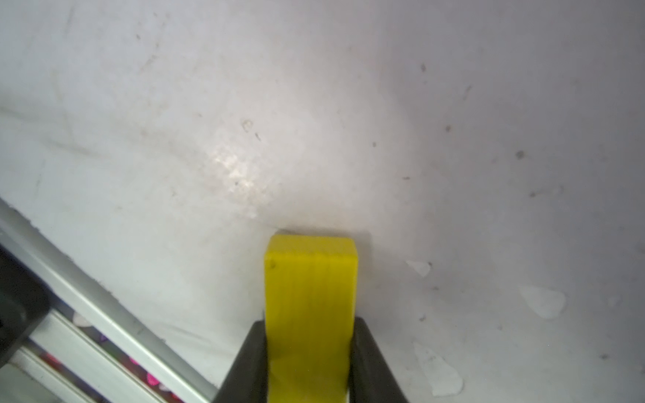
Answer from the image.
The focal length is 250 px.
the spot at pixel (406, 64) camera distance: 0.073 meters
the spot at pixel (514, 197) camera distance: 0.084 meters
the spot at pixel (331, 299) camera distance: 0.080 meters
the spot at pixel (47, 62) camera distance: 0.072 meters
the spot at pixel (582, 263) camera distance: 0.090 meters
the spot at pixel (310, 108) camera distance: 0.076 meters
